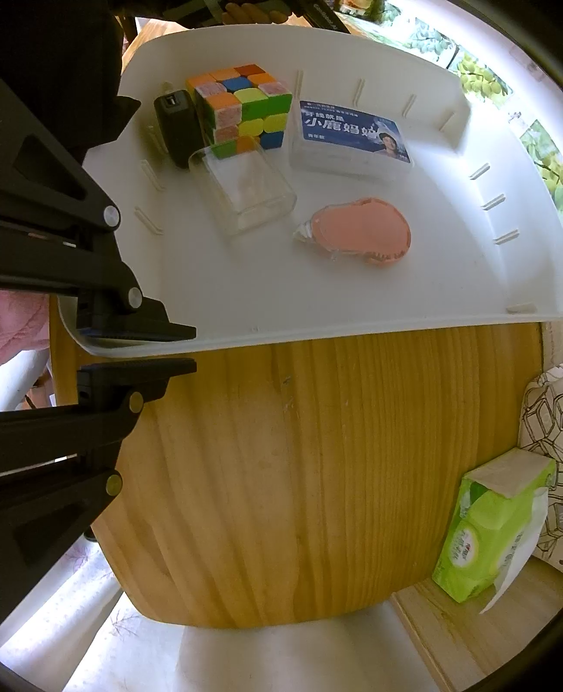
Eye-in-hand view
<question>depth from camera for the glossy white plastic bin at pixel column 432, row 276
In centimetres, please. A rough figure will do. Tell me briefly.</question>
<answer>Its depth is about 16 centimeters.</answer>
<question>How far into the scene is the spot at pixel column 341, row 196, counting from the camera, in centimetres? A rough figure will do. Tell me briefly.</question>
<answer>The spot at pixel column 341, row 196 sits about 16 centimeters away.</answer>
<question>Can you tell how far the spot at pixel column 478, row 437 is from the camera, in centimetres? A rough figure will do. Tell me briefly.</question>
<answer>16 centimeters, roughly.</answer>
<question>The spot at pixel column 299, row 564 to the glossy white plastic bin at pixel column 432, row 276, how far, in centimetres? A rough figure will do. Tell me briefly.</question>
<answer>That's roughly 25 centimeters.</answer>
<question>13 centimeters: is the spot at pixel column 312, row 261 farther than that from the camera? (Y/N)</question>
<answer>Y</answer>
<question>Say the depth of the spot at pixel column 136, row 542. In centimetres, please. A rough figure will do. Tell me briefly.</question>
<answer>The spot at pixel column 136, row 542 sits about 16 centimeters away.</answer>
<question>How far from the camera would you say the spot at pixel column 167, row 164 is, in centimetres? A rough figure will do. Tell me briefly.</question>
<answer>Depth: 16 centimeters.</answer>
